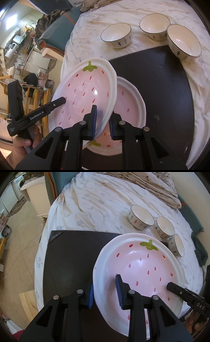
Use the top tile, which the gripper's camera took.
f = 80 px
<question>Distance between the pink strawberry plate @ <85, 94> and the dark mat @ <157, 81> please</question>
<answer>Straight line: 17.6cm.</answer>
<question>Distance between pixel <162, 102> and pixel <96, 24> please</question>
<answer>Straight line: 51.6cm.</answer>
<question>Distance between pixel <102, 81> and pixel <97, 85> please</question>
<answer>Straight line: 1.3cm.</answer>
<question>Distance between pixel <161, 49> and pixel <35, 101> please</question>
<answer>Straight line: 181.7cm.</answer>
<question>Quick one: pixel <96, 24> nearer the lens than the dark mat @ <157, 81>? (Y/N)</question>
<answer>N</answer>
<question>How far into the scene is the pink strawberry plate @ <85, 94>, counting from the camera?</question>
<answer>Close to 16.8cm.</answer>
